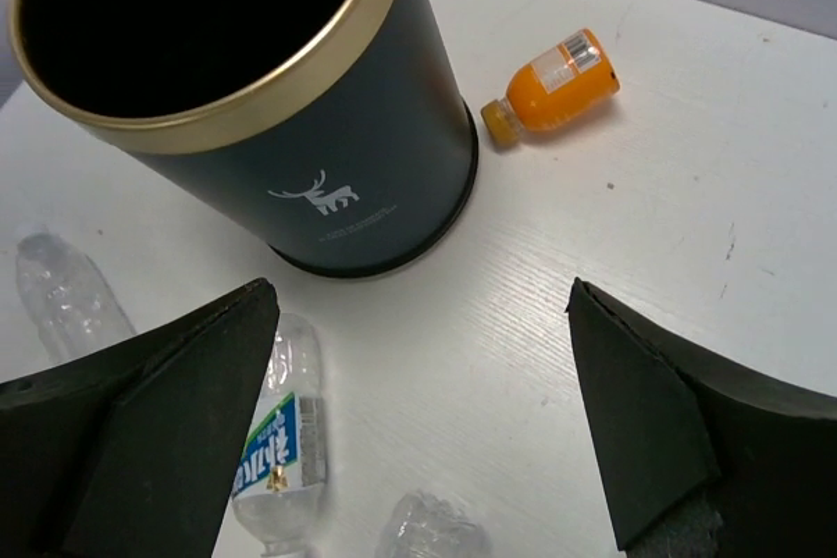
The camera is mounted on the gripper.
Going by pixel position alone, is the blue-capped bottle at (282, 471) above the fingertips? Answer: no
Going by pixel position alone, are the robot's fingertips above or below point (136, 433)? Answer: above
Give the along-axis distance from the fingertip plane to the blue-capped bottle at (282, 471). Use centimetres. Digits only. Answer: 3.4
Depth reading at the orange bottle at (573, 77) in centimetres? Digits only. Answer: 46.0
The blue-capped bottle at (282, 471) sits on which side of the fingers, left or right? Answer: left
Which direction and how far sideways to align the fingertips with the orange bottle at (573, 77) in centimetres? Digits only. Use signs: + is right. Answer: 11.3
